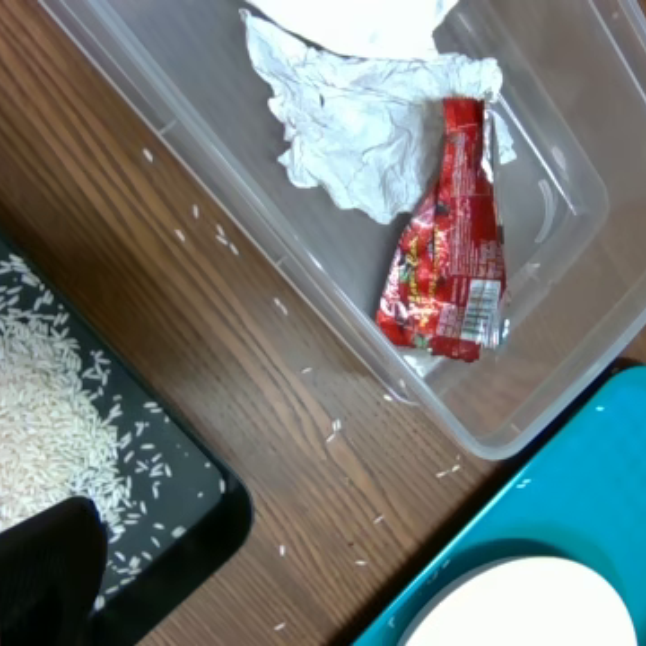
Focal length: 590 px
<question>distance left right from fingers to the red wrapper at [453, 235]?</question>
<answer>right 3.7 centimetres</answer>
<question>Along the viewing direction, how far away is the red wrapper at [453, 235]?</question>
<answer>31.1 centimetres</answer>
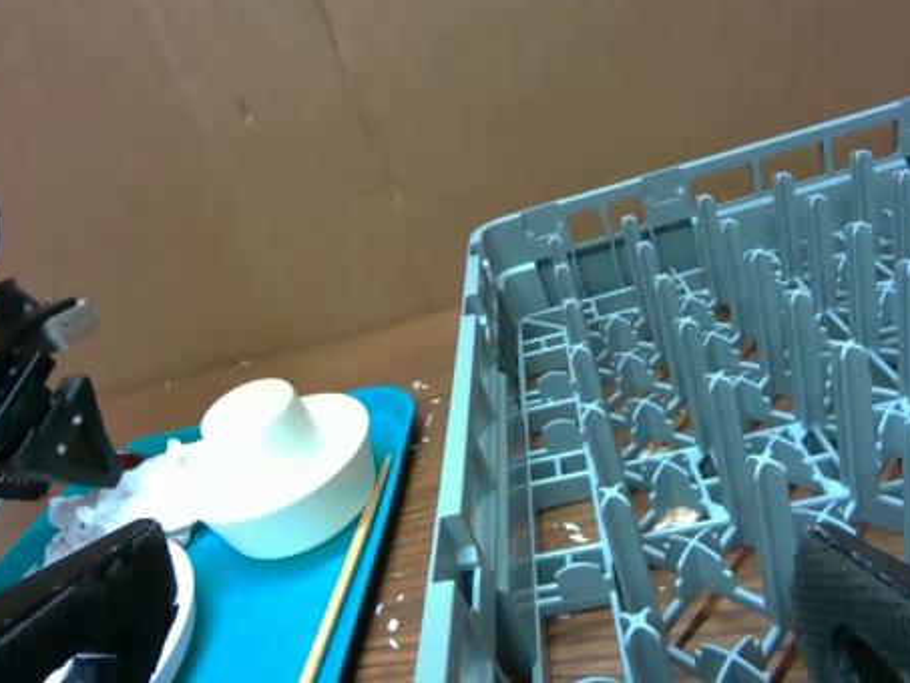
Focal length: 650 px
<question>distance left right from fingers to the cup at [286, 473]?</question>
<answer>left 11.2 centimetres</answer>
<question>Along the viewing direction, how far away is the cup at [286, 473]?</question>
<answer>37.1 centimetres</answer>
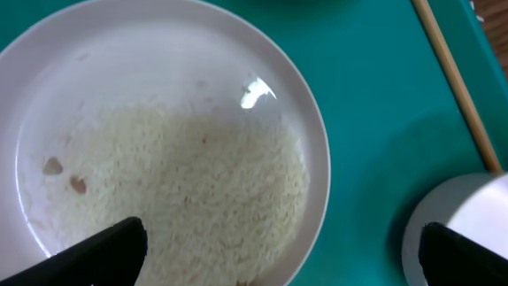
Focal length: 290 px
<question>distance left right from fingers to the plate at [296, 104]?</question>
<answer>right 0.8 centimetres</answer>
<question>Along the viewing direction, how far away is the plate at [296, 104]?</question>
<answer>16.9 centimetres</answer>
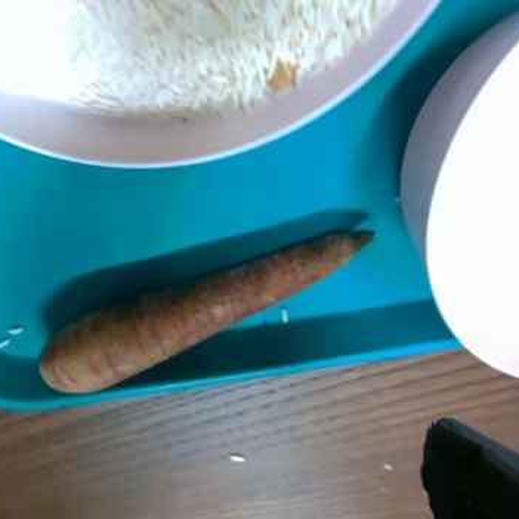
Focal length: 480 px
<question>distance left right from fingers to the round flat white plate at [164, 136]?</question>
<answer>left 0.9 centimetres</answer>
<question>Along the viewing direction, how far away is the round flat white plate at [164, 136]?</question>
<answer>14.6 centimetres</answer>
